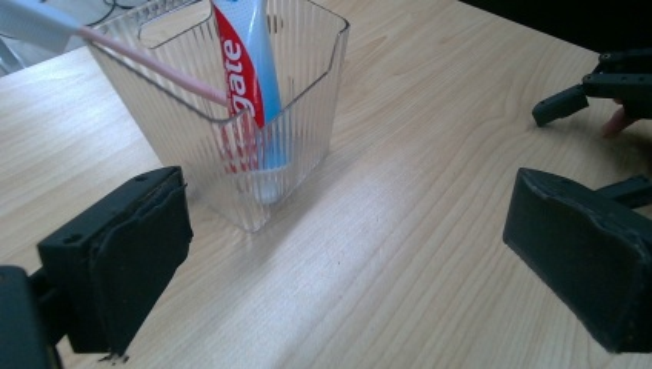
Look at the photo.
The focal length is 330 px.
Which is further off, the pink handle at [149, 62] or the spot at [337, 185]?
The spot at [337, 185]
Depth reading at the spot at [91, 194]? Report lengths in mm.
238 millimeters
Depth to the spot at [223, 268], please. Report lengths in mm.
210 millimeters
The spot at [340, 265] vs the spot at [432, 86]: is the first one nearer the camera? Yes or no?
Yes
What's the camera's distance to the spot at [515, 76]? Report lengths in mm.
351 millimeters
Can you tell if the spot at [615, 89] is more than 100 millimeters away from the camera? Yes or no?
Yes
